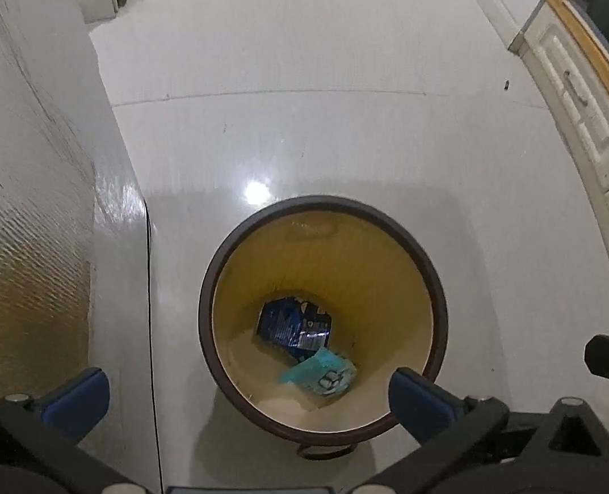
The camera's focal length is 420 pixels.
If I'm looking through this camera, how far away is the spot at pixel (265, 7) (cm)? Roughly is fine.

93 cm from the camera.

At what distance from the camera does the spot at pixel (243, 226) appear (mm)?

Somewhere near 423 mm.

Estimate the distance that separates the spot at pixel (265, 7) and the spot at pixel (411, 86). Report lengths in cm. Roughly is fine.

~40 cm

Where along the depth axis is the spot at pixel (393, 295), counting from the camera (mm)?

512 mm, roughly.

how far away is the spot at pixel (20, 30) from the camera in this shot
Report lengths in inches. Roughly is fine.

Roughly 6 in from the viewpoint.

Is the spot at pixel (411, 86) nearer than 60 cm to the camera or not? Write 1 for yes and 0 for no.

0

